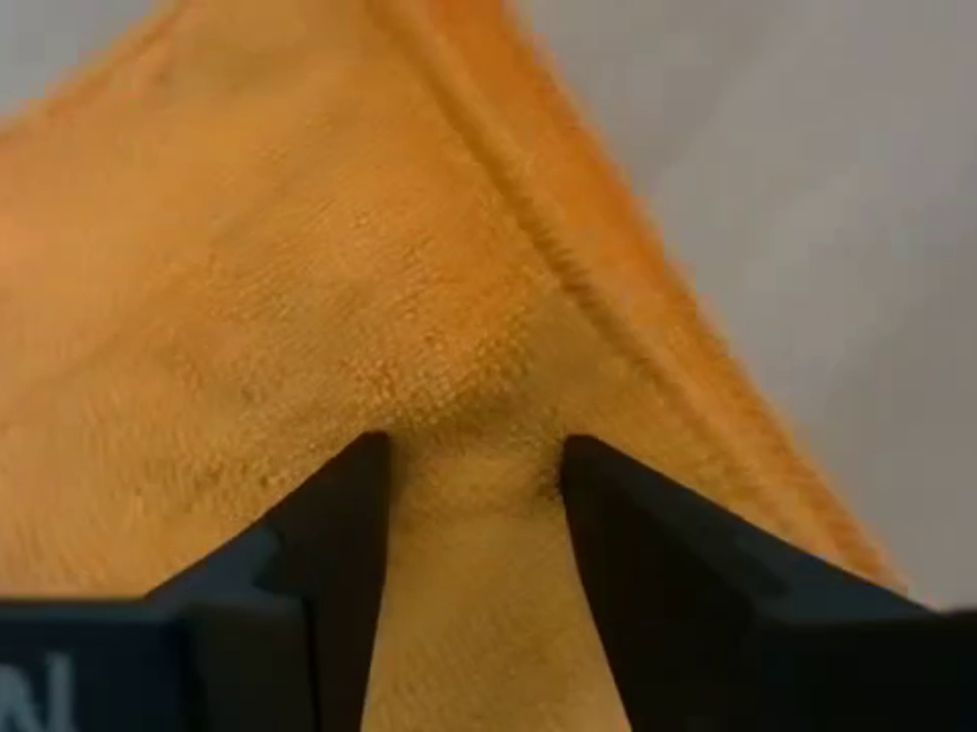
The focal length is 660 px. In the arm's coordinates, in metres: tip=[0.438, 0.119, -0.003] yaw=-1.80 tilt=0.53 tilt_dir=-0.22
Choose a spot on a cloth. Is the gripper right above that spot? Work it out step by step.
Cloth: pixel (296, 242)
Going straight down, the gripper lands at: (468, 479)
Error right in the image ~ -0.030 m
Error up in the image ~ 0.041 m
Image right, in the arm's axes = (cos(yaw), sin(yaw)) = (cos(-1.80), sin(-1.80)) = (-0.227, -0.974)
Image up, in the arm's axes = (-sin(yaw), cos(yaw)) = (0.974, -0.227)
Move = error right * image right + error up * image up = -0.030 * (-0.227, -0.974) + 0.041 * (0.974, -0.227) = (0.047, 0.020) m
Goal = tip + move = (0.438, 0.119) + (0.047, 0.020) = (0.485, 0.139) m
Length of the move = sqrt(0.047**2 + 0.020**2) = 0.051 m
Lined up (within 0.02 m)? 0.051 >= 0.02, so no
